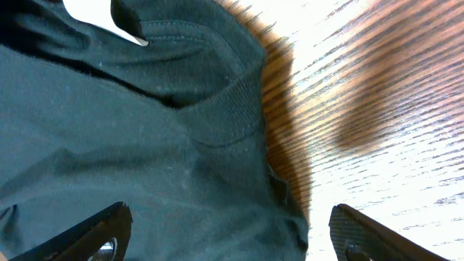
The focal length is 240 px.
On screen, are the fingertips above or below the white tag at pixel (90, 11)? In the image, the fingertips are below the white tag at pixel (90, 11).
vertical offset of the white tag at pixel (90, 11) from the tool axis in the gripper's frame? Move 7.7 centimetres up.
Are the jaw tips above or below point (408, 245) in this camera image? In the camera image, the jaw tips are above point (408, 245).
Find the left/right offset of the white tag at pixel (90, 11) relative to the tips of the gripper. Looks like 7.0 centimetres left.
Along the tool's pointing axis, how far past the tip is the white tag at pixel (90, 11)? 5.8 centimetres ahead.
